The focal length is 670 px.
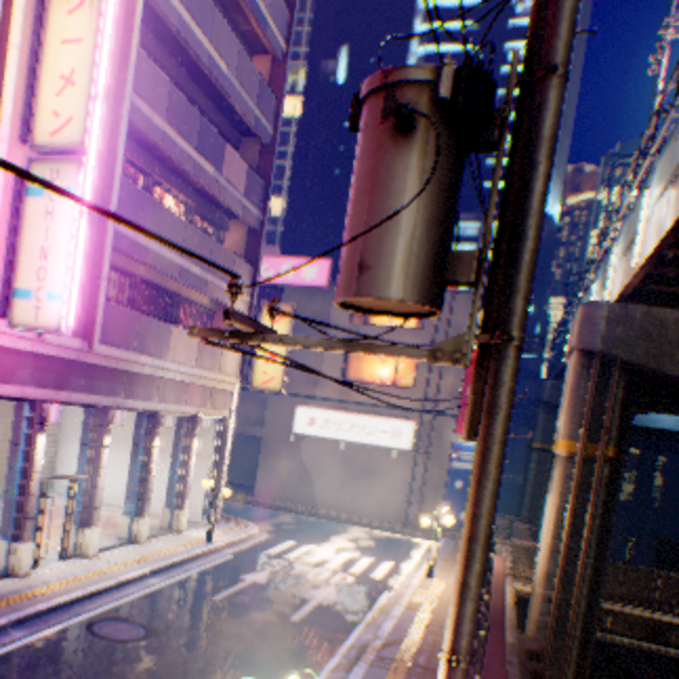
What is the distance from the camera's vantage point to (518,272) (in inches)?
198

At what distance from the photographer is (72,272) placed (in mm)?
12798

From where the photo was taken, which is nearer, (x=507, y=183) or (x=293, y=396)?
(x=507, y=183)

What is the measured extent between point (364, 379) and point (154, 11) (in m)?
20.8

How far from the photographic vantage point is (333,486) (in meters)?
34.7

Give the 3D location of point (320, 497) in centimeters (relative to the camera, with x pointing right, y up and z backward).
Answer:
(-104, -837, -3475)

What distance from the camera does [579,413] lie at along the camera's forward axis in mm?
21829

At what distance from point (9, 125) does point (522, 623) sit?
22104mm

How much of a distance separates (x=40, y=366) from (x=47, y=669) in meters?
6.92

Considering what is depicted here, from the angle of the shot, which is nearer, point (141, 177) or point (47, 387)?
point (47, 387)

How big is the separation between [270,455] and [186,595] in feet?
65.2

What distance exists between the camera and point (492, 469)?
487 centimetres

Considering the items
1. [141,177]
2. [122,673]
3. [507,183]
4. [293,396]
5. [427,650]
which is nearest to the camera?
[507,183]

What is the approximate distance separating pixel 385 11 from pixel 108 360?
6027 centimetres

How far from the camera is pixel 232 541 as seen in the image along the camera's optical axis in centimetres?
2265

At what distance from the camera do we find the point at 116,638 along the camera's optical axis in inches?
478

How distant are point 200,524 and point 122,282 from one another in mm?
9857

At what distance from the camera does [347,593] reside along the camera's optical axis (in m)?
18.9

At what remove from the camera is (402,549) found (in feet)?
91.3

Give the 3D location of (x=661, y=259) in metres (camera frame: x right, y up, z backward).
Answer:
(7.46, 1.68, -18.14)

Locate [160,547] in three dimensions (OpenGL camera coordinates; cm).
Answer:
(-554, -651, -1970)

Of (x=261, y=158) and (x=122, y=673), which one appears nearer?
(x=122, y=673)

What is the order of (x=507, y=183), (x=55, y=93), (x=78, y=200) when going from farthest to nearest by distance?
1. (x=55, y=93)
2. (x=507, y=183)
3. (x=78, y=200)
